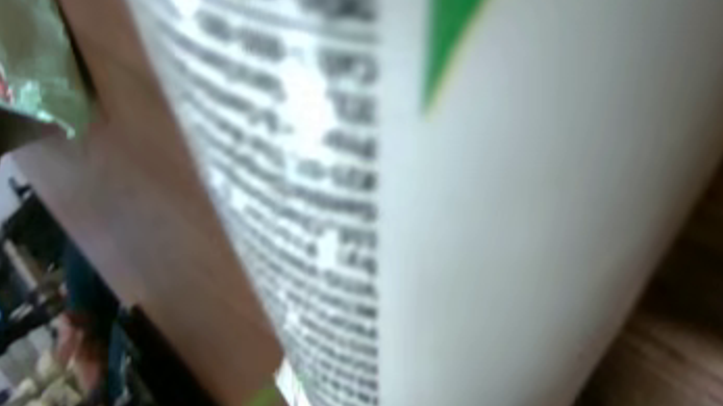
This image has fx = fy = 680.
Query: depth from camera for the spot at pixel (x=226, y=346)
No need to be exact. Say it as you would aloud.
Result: Thirty-three centimetres.
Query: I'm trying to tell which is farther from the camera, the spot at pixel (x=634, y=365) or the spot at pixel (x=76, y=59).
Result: The spot at pixel (x=76, y=59).
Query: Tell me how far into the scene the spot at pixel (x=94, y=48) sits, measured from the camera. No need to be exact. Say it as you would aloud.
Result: Twenty-five centimetres.
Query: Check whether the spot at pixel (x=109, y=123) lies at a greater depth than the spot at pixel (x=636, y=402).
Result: Yes.
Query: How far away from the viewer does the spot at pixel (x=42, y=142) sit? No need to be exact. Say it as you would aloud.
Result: Fifty centimetres.
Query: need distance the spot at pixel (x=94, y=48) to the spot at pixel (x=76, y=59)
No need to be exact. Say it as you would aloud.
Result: Three centimetres.
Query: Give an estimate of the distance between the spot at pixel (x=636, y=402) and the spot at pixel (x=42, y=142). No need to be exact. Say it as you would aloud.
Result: Forty-nine centimetres.
